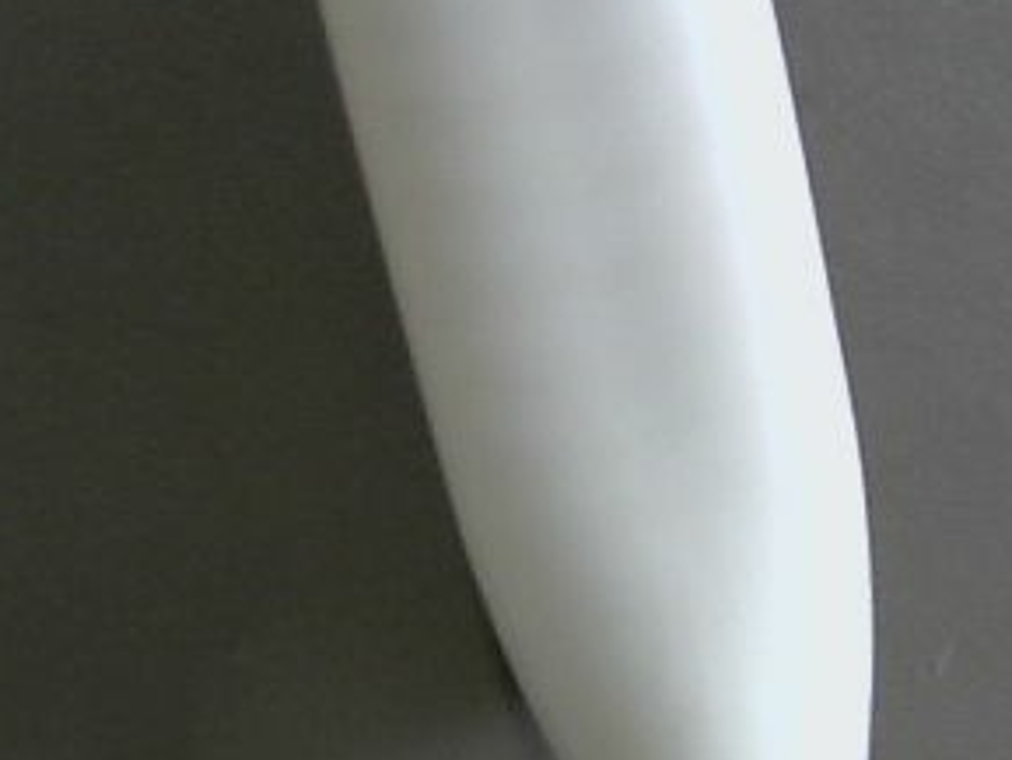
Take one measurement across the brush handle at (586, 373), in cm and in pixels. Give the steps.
Actual size ~ 3.9 cm
Edge pixels: (427, 409), (830, 318)
Size in pixels = sqrt((830 - 427)**2 + (409 - 318)**2) = 413 px
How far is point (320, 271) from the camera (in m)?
0.208
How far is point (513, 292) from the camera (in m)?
0.146
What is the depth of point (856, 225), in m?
0.205
